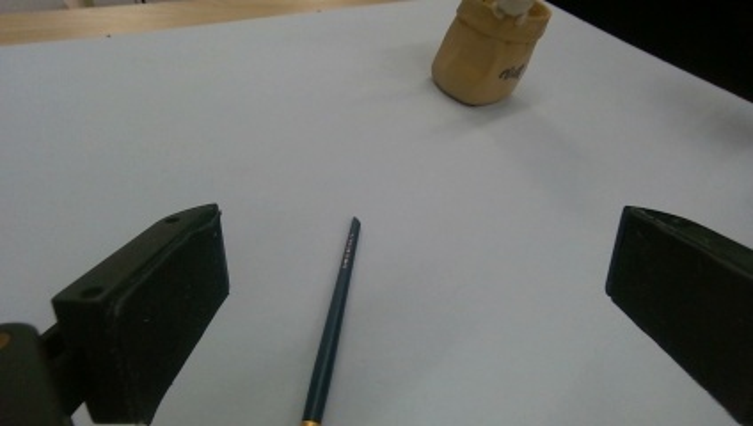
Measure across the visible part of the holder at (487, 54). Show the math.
Physical size ≈ 7.2 cm
Edge pixels: (450, 27), (526, 65)
Size in pixels = √((526 − 450)² + (65 − 27)²) = 85 px
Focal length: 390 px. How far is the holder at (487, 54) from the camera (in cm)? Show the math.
Distance = focal length × physical size / size in pixels = 390 × 7.2 / 85 = 33.0 cm
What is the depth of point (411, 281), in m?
0.202
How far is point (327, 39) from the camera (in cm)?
37.0
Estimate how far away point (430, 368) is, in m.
0.172
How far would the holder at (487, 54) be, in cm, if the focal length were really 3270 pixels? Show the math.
Distance = focal length × physical size / size in pixels = 3270 × 7.2 / 85 = 277.0 cm
